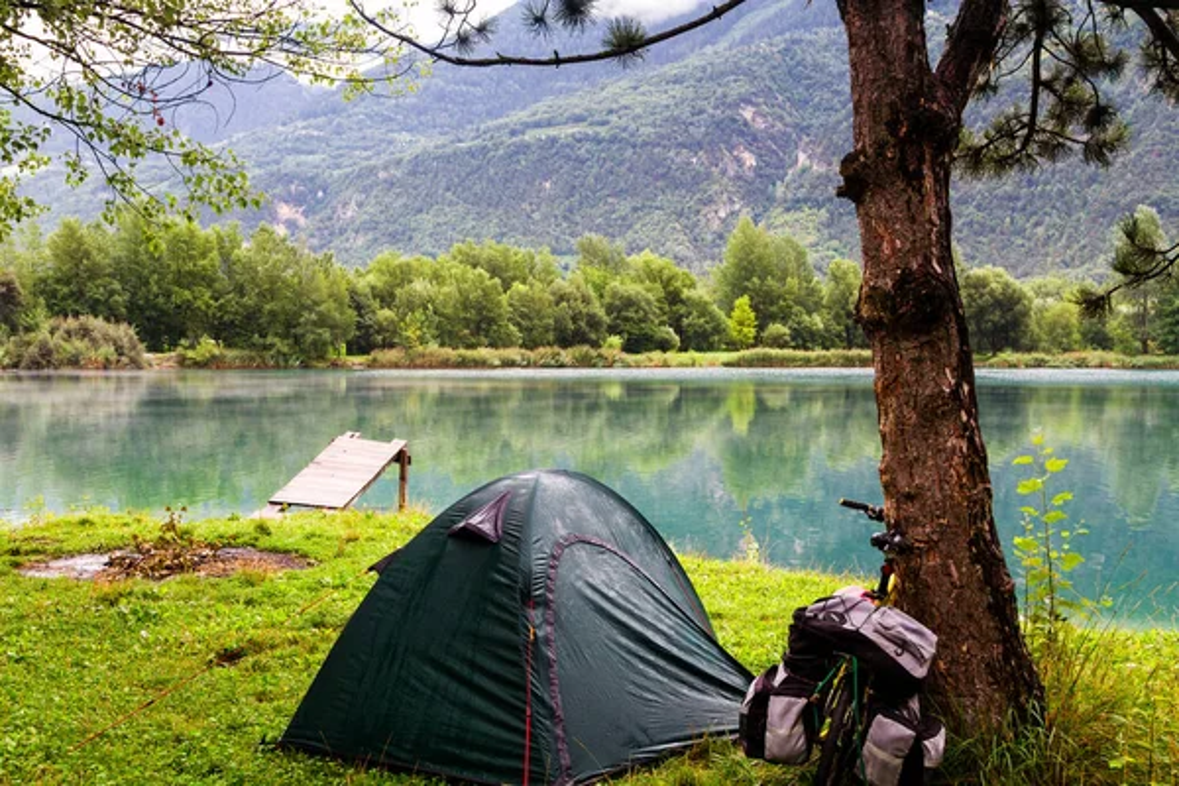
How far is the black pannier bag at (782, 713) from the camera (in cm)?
299.4
